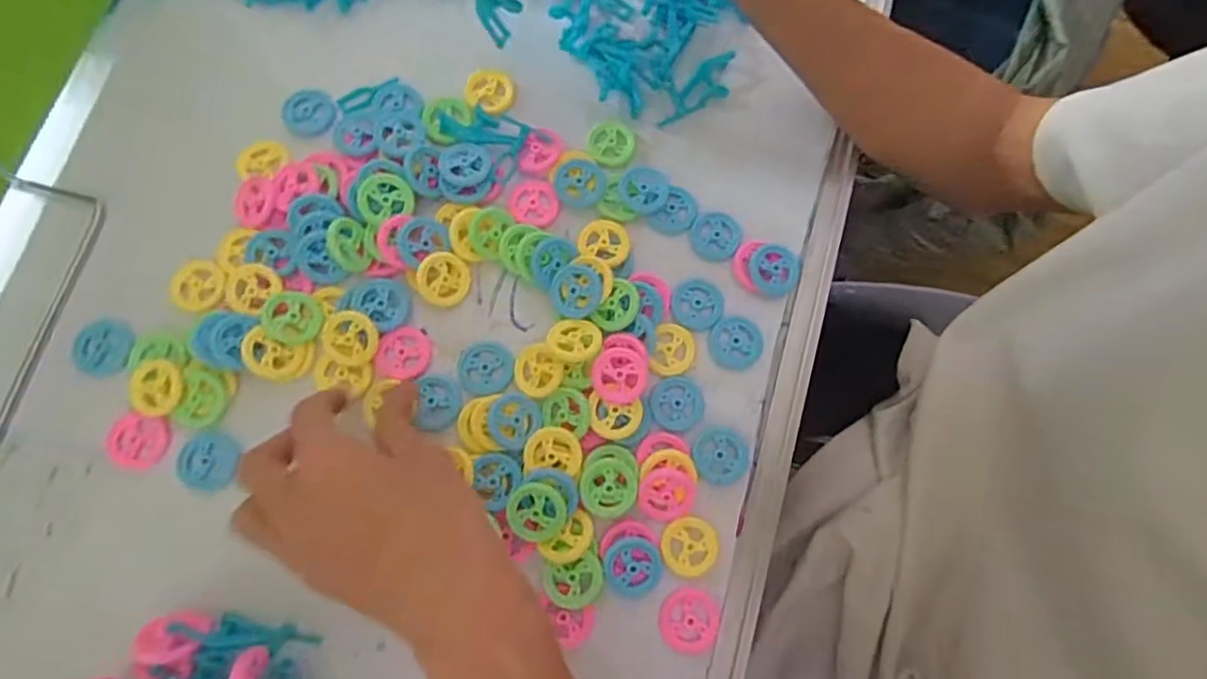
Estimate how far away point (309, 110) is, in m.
0.370
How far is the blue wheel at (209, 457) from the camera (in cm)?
32.3
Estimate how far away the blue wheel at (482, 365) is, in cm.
34.2
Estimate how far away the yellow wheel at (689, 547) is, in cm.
32.5
